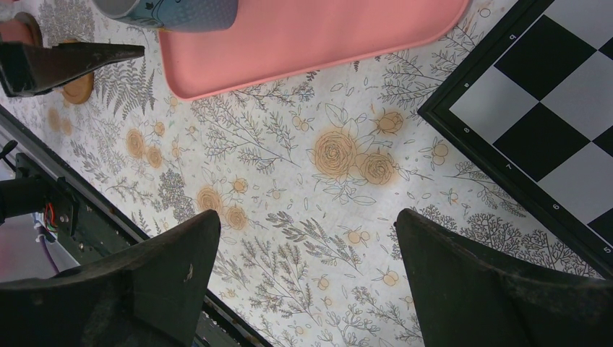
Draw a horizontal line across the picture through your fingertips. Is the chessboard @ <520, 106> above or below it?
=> above
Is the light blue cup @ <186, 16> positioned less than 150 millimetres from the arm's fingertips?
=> no
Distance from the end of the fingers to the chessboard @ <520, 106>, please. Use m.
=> 0.152 metres
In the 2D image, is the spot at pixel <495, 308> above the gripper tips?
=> no
